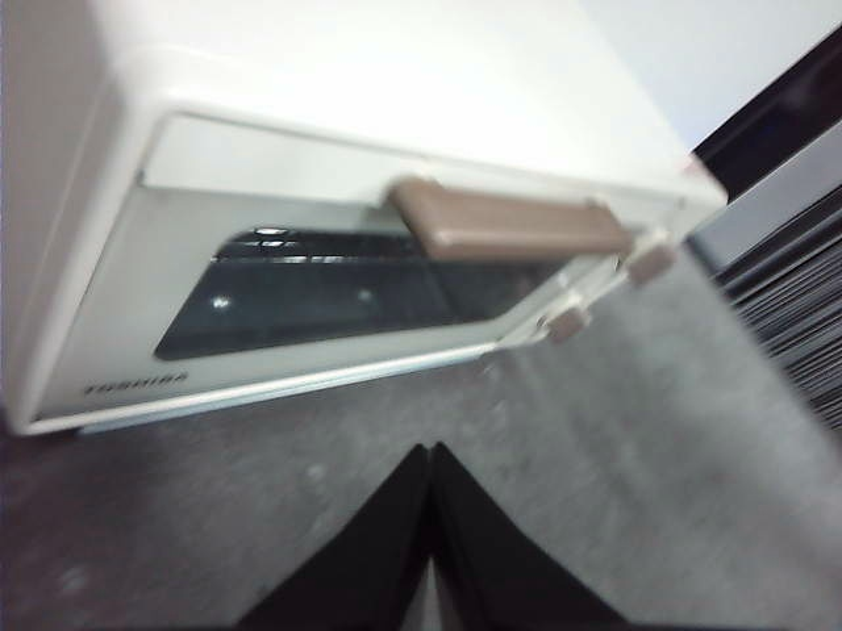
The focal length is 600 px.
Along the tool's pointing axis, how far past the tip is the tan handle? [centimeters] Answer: 10.3
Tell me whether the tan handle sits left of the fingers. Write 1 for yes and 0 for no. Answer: 0
